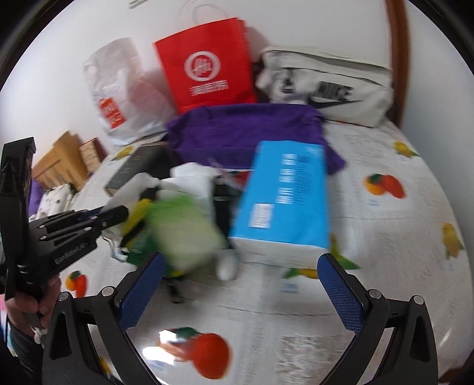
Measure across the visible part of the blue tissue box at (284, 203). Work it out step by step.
Actual span: about 8.6 cm
Edge pixels: (242, 197), (327, 209)
Apparent span = sqrt((327 - 242)^2 + (209 - 197)^2) = 86 px
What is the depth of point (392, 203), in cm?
20.5
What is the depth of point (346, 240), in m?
0.190
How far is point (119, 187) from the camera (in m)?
0.237
